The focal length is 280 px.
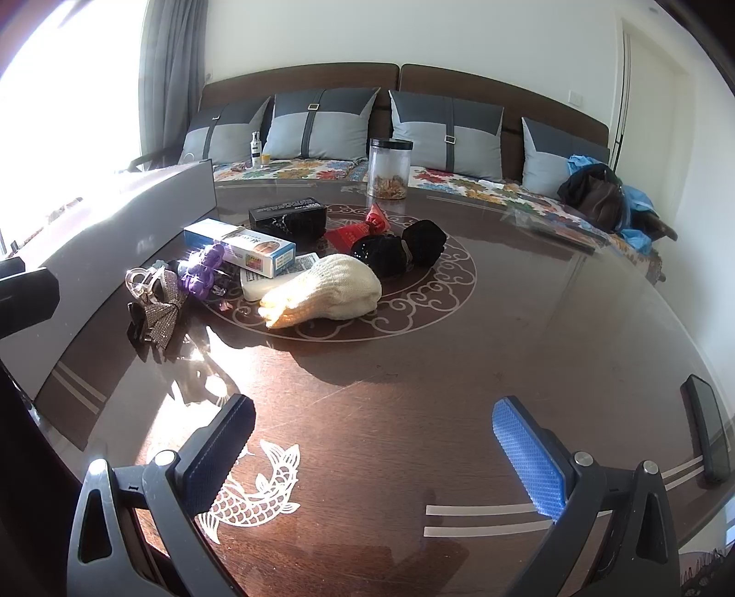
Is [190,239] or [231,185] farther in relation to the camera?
[231,185]

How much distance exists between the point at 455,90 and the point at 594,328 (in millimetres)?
1448

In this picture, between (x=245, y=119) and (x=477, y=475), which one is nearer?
(x=477, y=475)

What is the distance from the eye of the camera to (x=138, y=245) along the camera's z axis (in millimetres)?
288

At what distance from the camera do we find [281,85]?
115.5 centimetres

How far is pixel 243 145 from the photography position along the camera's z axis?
4.028 ft

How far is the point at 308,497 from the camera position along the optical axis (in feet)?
0.429

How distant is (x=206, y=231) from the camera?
26.4 centimetres

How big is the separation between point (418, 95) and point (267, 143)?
0.807 m

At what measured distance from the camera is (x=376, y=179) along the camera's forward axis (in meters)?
0.514

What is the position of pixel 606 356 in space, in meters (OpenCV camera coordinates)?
(0.253, 0.045, 0.224)

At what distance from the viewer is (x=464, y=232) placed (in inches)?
16.69

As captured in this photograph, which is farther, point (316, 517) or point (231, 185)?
point (231, 185)

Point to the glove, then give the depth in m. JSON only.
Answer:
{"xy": [326, 291], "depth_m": 0.217}

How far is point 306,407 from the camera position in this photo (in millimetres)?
177

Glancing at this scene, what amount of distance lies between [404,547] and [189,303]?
0.924 feet

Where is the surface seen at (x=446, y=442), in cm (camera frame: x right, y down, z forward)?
(4.8, 8.2, 16.2)

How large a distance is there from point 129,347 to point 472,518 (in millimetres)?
309
